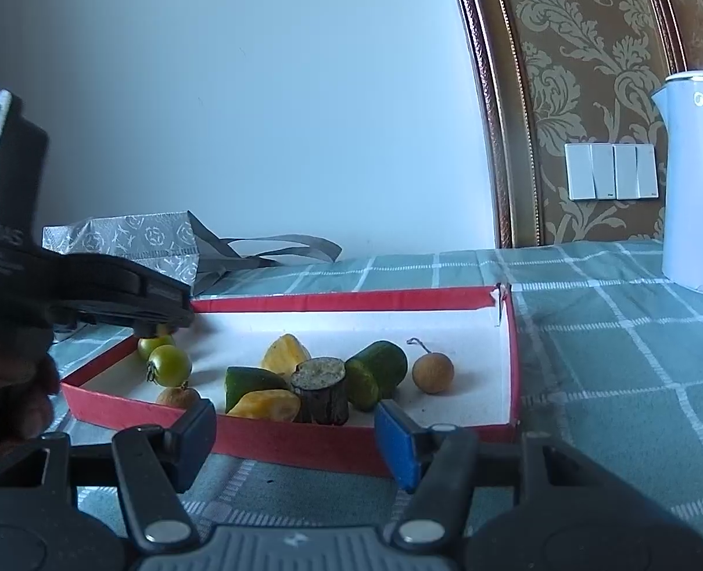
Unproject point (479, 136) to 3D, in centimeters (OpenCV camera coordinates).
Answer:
(22.4, -25.4, 69.1)

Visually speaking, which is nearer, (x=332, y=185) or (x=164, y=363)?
(x=164, y=363)

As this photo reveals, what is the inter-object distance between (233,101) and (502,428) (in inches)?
30.38

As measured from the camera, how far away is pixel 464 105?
26.76 inches

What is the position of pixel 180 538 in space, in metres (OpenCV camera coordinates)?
(-0.024, 0.036, 0.051)

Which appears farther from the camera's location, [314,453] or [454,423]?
[454,423]

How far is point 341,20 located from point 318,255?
43.3 centimetres

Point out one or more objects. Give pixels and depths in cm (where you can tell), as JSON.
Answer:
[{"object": "small brown fruit", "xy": [178, 397]}, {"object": "stemmed longan", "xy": [432, 372], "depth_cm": 26.4}]

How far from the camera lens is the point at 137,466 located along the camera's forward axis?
70 millimetres

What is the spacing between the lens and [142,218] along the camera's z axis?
531 mm

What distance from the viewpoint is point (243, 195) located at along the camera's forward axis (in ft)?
2.66

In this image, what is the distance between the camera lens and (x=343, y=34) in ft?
2.23

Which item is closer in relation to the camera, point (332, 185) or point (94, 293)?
point (94, 293)

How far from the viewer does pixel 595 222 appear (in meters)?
0.62

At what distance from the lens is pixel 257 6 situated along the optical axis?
689mm

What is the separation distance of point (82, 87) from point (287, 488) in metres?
1.02

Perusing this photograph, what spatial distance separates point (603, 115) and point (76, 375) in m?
0.77

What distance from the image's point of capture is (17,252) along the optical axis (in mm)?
123
